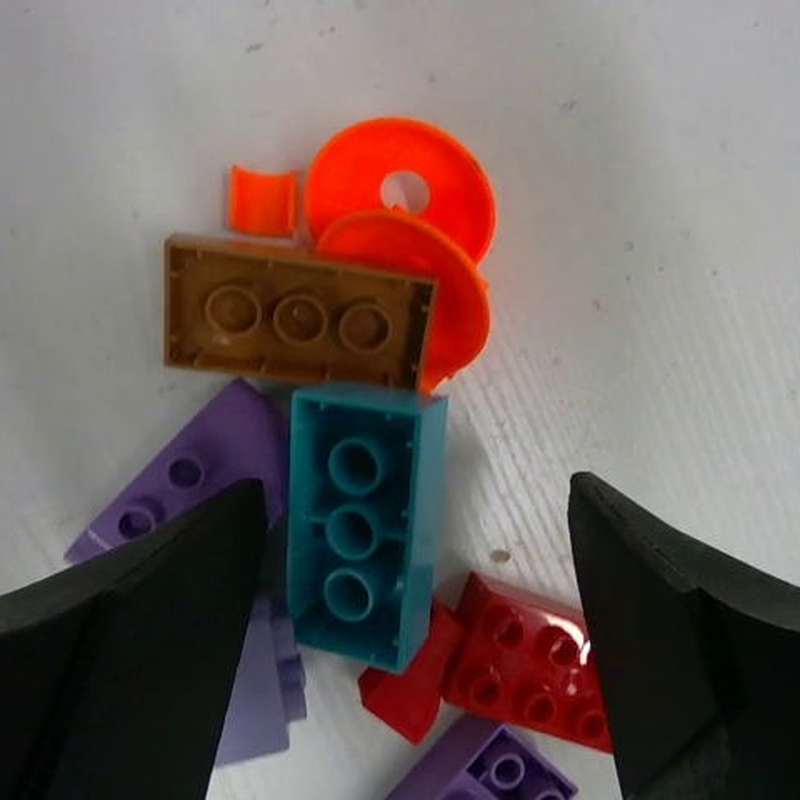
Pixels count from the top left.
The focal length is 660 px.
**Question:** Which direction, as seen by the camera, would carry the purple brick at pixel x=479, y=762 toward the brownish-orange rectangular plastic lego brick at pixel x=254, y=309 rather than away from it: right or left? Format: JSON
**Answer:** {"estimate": "left"}

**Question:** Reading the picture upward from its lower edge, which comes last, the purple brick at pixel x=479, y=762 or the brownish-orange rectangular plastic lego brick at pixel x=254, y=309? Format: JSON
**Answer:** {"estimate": "the brownish-orange rectangular plastic lego brick"}

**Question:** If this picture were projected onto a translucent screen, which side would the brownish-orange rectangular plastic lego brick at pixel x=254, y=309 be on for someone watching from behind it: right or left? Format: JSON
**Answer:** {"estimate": "right"}

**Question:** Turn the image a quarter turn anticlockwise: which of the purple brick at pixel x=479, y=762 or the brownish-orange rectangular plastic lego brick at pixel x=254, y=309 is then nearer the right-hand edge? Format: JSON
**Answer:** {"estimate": "the purple brick"}

